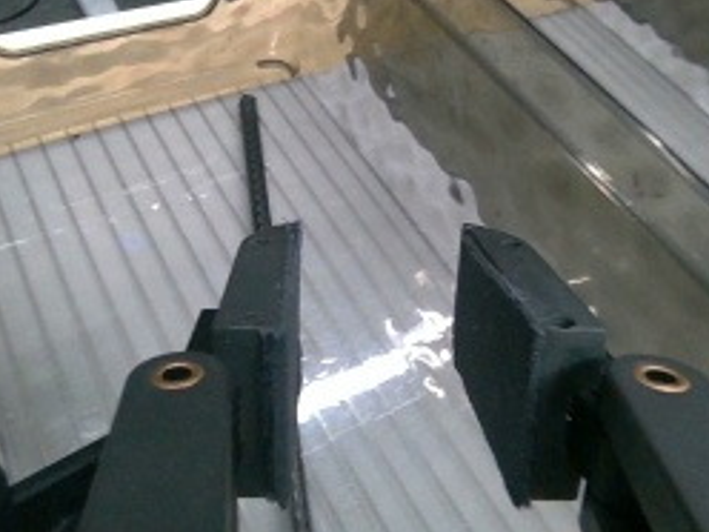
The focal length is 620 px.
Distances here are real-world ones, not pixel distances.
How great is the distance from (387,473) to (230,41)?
174 mm

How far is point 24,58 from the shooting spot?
0.679ft

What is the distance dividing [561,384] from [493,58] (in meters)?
0.154

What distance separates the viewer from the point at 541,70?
18.9cm

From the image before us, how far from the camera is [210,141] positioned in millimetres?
238

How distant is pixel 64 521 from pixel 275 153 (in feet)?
0.627

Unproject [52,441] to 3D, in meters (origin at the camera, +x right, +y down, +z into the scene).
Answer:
(-0.083, 0.049, 0.169)

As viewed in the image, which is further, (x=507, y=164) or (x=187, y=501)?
(x=507, y=164)

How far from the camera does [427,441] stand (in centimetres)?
18.9

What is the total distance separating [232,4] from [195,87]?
36 millimetres

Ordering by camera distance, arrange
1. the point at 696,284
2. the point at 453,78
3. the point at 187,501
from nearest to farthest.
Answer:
the point at 187,501 → the point at 696,284 → the point at 453,78

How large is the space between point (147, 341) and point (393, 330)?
0.078 meters

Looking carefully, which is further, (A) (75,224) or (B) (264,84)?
(B) (264,84)

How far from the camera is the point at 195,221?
8.54 inches

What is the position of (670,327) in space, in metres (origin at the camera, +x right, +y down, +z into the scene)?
(0.076, 0.015, 0.154)

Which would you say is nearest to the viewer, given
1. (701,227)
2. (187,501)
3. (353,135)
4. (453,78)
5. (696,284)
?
(187,501)

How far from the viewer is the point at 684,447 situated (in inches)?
2.37

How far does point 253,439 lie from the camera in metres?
0.077

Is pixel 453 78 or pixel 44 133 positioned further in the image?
pixel 44 133

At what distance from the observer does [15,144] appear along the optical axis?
22.0 cm

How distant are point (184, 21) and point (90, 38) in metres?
0.036

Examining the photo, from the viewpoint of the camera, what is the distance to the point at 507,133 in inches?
6.95

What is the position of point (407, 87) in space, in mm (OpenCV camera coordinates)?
(18, -60, 208)
